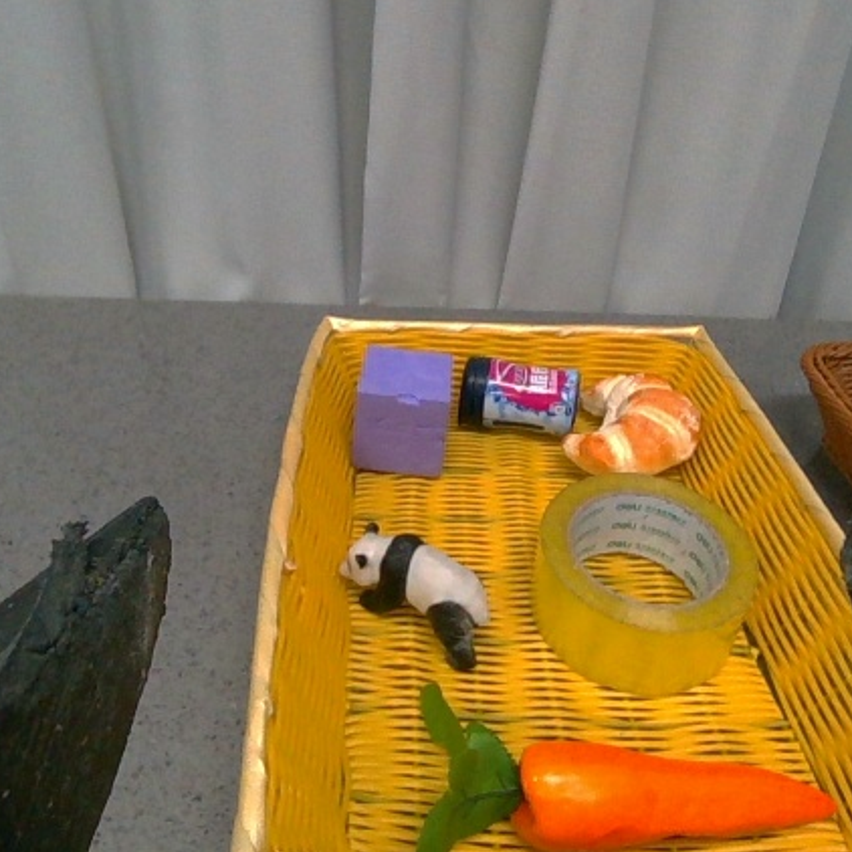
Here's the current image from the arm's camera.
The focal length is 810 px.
[INFO] sideways move to the tape: 0.09 metres right
[INFO] end effector approach distance the tape: 0.19 metres
[INFO] Own-frame vertical gripper shift toward the tape: down
